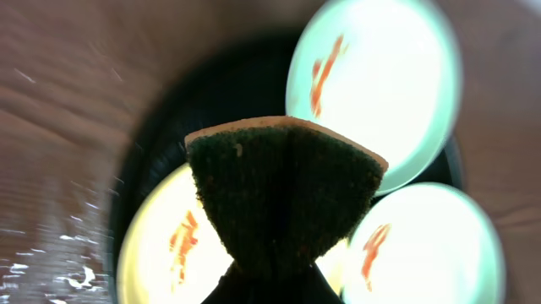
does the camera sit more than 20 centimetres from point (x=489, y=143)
yes

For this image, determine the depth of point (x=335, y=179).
approximately 7.2 centimetres

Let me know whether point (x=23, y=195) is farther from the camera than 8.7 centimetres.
yes

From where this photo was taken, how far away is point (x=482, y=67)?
approximately 36.1 centimetres

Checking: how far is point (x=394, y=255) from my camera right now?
approximately 29.0 centimetres

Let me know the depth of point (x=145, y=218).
approximately 19.7 centimetres

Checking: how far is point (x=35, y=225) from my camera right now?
approximately 18.6 centimetres

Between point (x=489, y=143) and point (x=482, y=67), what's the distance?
approximately 10.1 centimetres

